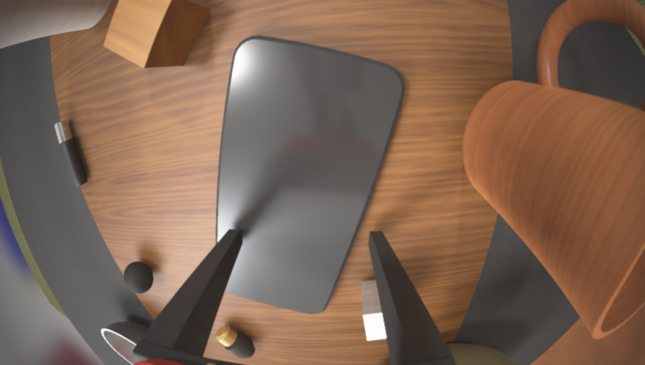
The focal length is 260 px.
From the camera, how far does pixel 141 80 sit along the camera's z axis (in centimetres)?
10.9

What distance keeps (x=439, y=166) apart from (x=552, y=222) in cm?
7.0

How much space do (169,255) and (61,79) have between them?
15.8cm

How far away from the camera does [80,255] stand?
0.593 ft

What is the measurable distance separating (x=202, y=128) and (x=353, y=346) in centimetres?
19.7

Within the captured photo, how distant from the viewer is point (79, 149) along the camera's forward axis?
128mm

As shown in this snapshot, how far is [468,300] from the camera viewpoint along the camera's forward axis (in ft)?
0.513

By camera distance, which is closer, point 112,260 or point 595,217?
point 595,217

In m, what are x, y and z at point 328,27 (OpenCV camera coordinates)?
(0.003, -0.066, 0.096)

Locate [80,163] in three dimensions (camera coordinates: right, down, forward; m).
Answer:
(-0.174, -0.013, 0.127)

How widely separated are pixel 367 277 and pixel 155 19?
0.171 m

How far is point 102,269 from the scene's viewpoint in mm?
183

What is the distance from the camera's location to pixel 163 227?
14.7 centimetres

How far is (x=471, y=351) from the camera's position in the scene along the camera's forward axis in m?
0.140

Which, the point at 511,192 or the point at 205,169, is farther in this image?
the point at 205,169

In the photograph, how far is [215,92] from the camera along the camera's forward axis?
110 millimetres

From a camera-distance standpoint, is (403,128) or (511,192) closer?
(511,192)
